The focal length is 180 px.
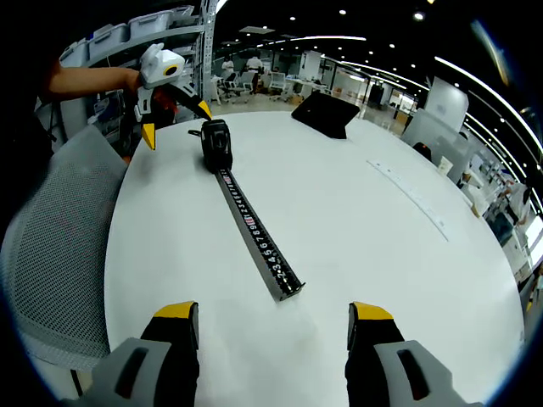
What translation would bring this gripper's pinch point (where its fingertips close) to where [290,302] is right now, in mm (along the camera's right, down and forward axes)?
(13, 26, 41)

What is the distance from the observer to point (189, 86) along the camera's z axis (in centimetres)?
25.9

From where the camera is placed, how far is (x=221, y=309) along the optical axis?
0.15m

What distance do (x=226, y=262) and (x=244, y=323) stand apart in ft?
0.23

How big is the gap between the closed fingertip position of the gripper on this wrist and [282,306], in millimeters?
48

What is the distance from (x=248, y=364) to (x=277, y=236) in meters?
0.15

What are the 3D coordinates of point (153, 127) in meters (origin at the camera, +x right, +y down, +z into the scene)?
(-0.201, -0.147, 0.224)

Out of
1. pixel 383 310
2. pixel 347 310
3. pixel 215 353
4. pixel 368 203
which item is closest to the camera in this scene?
pixel 383 310

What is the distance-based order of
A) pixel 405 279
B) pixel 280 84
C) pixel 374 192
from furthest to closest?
pixel 280 84 → pixel 374 192 → pixel 405 279

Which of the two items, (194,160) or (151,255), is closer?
(151,255)

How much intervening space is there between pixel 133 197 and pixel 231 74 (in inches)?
204.31

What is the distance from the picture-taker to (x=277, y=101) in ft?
12.50

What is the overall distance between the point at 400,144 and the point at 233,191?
30.89 inches

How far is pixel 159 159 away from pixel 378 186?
0.49 meters

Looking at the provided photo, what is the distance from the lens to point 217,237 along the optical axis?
0.21m

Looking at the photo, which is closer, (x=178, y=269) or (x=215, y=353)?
(x=215, y=353)

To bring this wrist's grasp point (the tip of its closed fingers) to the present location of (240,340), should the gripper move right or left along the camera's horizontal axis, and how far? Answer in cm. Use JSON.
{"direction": "left", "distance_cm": 3.5}

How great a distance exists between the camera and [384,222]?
26.1 centimetres

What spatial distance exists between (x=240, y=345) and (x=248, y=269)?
0.08 meters

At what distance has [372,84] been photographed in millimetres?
3853

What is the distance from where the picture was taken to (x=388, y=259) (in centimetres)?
21.1

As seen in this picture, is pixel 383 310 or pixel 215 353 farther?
pixel 215 353

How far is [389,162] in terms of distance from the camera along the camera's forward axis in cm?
44.0

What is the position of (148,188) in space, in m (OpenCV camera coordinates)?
(-0.224, -0.047, 0.261)

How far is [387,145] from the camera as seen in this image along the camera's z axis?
55.7 cm

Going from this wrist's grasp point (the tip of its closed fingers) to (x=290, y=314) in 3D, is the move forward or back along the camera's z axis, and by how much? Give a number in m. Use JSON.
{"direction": "forward", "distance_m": 0.033}

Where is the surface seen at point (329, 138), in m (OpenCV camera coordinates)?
(0.164, -0.226, 0.478)
